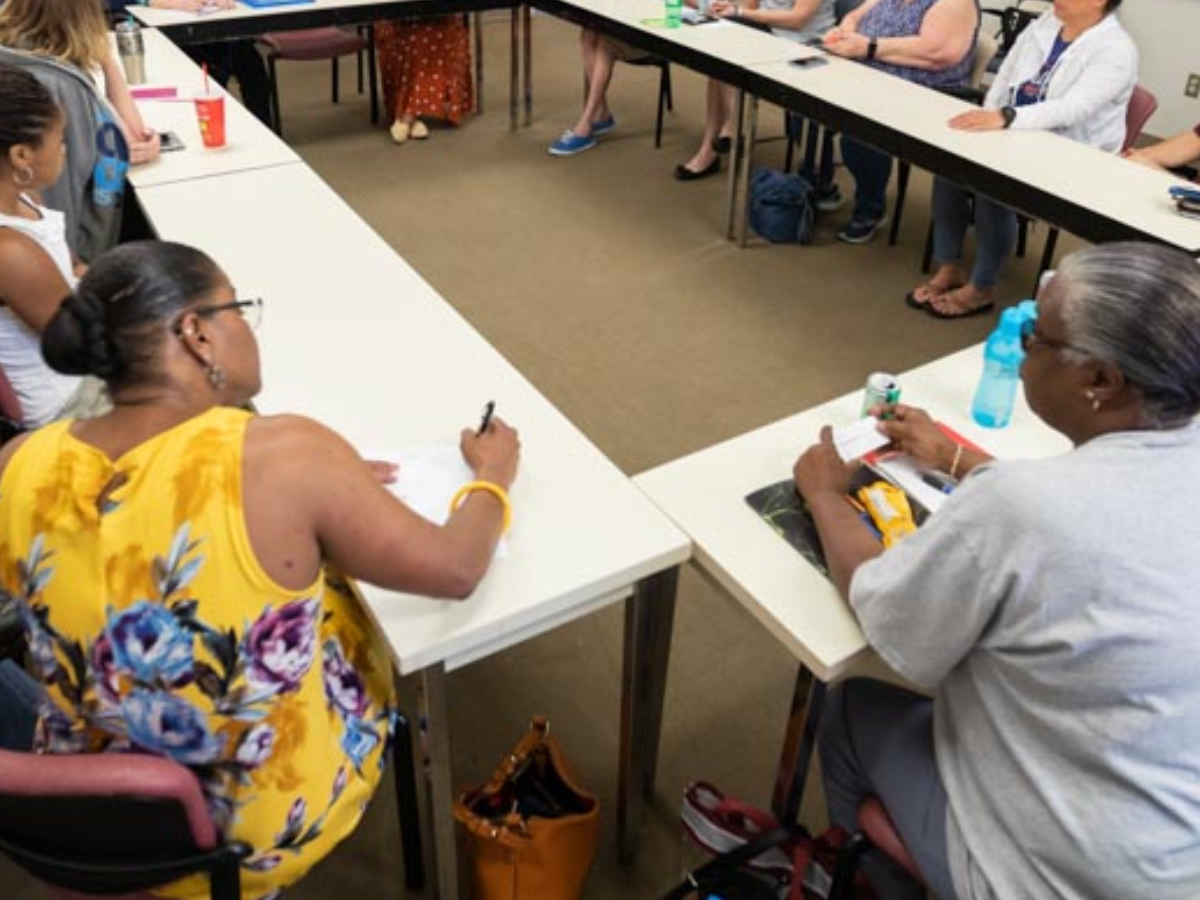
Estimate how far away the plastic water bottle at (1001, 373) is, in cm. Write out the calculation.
Endpoints: (1014, 305), (990, 429)
Real span: about 23.5 cm
Apparent span = sqrt((1014 - 990)^2 + (429 - 305)^2) = 126 px
Focal length: about 1040 px
Distance = focal length * real span / apparent span = 1040 * 23.5 / 126 = 194.0 cm
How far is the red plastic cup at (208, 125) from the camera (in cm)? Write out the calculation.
Endpoints: (208, 93), (213, 149)
Real span: about 15.7 cm
Apparent span = sqrt((213 - 208)^2 + (149 - 93)^2) = 56 px
Distance = focal length * real span / apparent span = 1040 * 15.7 / 56 = 291.6 cm
